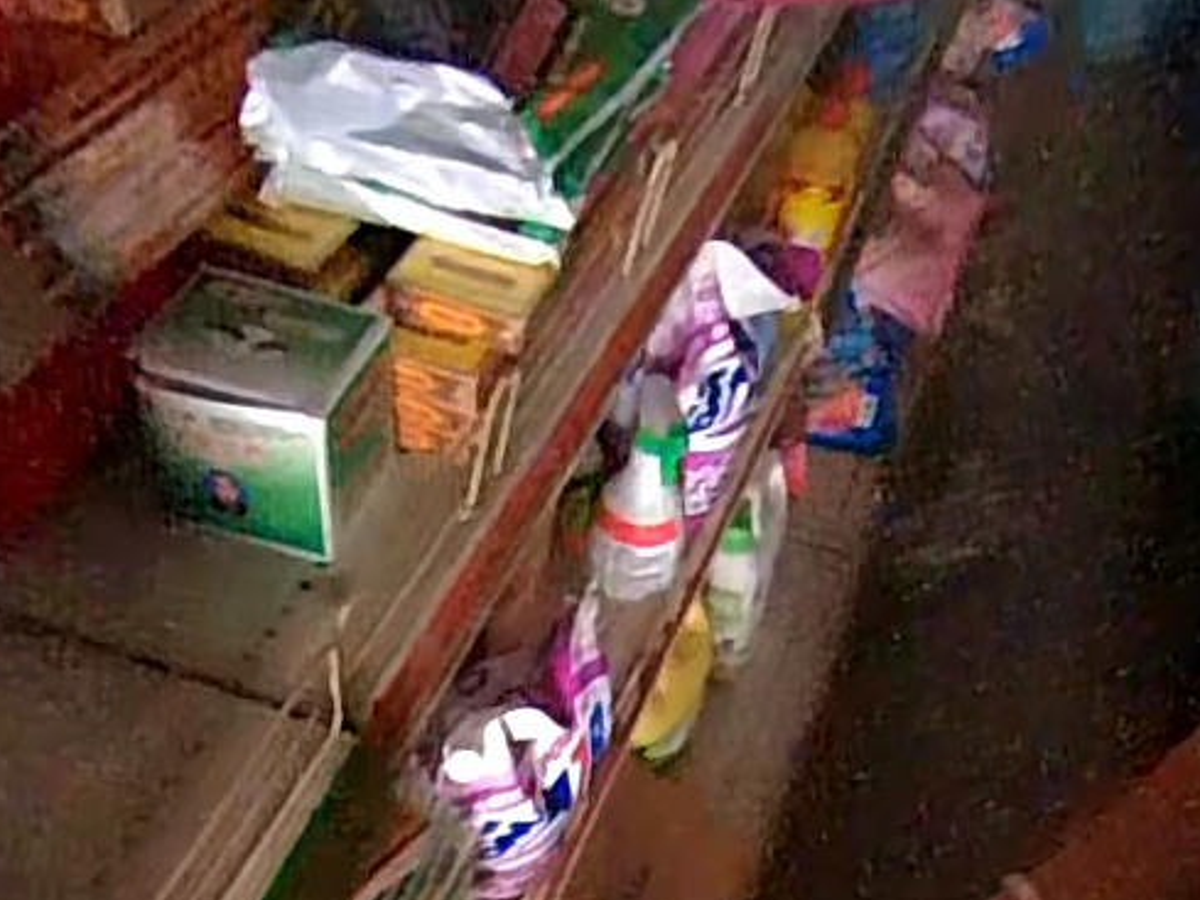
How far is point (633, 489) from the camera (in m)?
1.020
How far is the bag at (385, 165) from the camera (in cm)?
58.3
